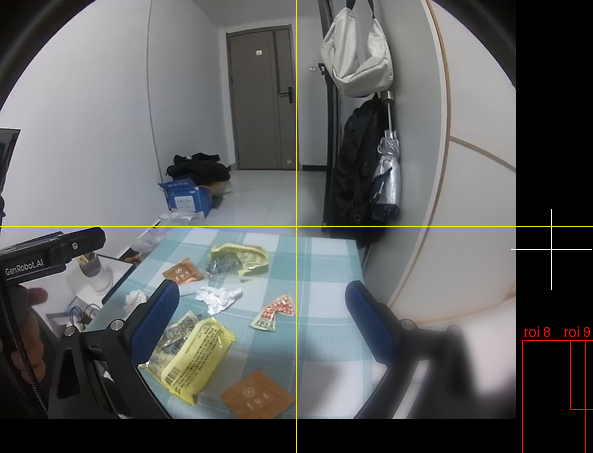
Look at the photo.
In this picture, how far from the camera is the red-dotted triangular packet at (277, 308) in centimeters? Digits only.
27.0
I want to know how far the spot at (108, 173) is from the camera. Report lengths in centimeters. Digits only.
81.8
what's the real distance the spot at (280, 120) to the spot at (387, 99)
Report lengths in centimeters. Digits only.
203.9
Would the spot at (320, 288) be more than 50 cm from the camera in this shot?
nope
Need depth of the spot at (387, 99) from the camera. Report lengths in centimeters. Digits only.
36.1
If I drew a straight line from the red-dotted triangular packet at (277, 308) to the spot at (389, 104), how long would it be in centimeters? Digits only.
54.0
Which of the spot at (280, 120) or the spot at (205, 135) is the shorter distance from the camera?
spot at (205, 135)
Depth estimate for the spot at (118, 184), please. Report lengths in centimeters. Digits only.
90.0
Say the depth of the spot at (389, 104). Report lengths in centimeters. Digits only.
37.0
